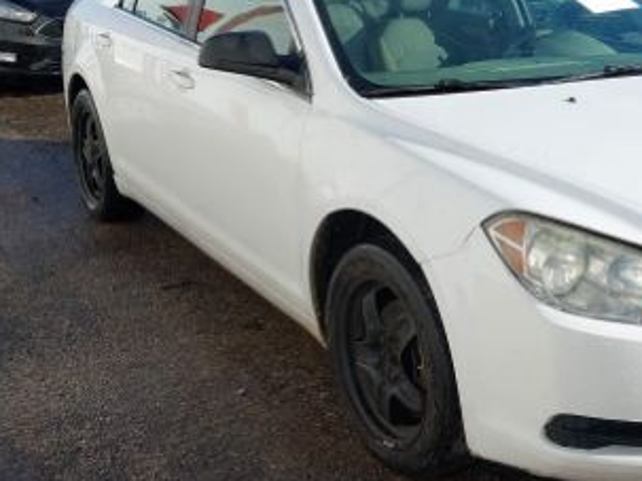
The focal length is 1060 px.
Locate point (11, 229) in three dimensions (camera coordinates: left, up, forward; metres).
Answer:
(1.65, 0.06, 5.90)

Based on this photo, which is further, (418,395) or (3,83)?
(3,83)

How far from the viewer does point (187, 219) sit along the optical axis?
177 inches

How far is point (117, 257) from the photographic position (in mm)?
5384

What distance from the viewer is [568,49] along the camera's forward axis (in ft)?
12.3

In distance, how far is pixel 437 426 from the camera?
2928 millimetres

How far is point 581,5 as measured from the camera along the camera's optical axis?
4022mm

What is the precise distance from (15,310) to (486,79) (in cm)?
241

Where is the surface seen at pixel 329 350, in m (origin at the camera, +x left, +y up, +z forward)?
(-0.03, -0.36, 3.46)

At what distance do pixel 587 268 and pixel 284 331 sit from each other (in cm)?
207

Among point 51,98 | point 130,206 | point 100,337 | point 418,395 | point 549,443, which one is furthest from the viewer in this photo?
point 51,98

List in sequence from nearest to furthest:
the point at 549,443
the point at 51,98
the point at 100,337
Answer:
the point at 549,443 < the point at 100,337 < the point at 51,98

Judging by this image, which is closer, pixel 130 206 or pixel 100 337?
pixel 100 337

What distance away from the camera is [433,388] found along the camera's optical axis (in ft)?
9.45

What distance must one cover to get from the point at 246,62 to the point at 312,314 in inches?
34.0

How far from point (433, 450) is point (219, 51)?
1.50m

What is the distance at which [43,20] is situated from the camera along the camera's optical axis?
9.21 metres

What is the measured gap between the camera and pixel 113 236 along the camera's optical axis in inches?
225

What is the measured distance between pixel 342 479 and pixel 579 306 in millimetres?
1116

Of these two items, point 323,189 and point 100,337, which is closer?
point 323,189

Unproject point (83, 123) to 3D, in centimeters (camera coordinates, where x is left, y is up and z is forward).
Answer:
(127, 63, 585)

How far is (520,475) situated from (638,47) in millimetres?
1690

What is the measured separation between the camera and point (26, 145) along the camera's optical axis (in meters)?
7.90
